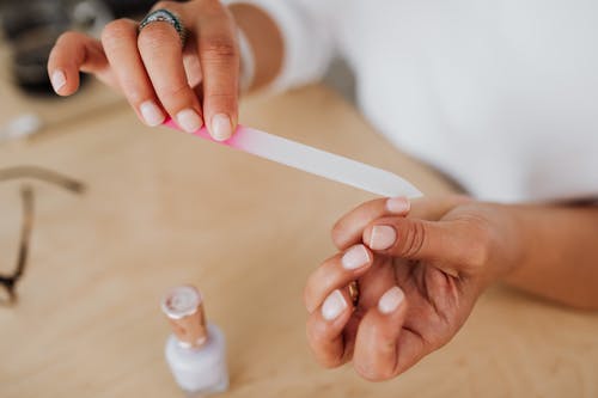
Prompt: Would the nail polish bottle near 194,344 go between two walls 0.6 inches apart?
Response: No

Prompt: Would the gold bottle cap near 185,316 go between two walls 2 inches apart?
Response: Yes

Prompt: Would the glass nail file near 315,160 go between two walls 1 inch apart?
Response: Yes

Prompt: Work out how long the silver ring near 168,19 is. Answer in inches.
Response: 0.9 inches

